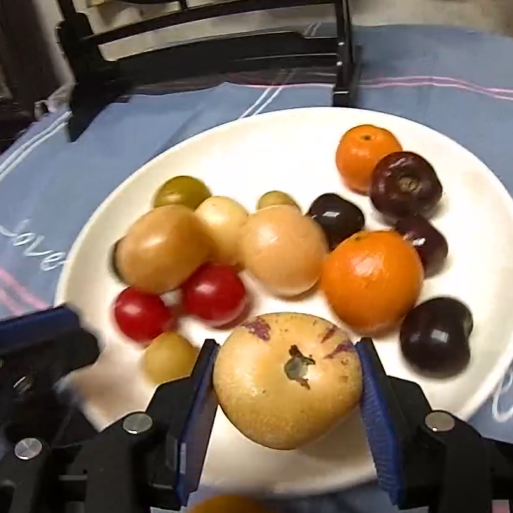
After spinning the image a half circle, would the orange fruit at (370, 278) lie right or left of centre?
Left.
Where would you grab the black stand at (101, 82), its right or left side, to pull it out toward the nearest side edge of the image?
Left.
